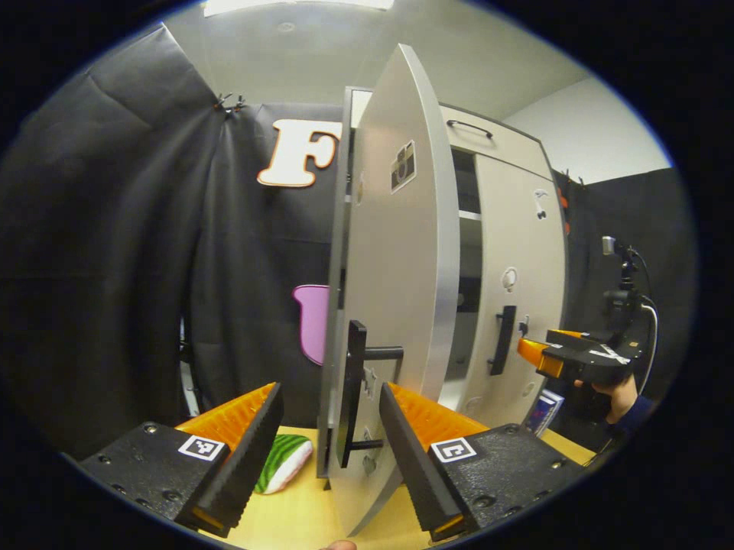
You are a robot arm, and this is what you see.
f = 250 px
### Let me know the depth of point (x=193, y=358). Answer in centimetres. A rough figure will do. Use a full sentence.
In camera coordinates, point (x=193, y=358) has a depth of 53 centimetres.

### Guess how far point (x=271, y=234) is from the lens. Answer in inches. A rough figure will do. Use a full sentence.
Point (x=271, y=234) lies at roughly 25 inches from the camera.

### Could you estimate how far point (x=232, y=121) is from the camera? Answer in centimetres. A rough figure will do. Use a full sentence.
Point (x=232, y=121) is at a depth of 58 centimetres.

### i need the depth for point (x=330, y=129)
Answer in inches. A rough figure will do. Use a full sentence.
In this image, the depth of point (x=330, y=129) is roughly 25 inches.

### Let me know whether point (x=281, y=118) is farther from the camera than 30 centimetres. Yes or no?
Yes

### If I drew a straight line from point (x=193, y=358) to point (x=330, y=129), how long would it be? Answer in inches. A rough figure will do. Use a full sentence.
The actual distance between point (x=193, y=358) and point (x=330, y=129) is close to 35 inches.

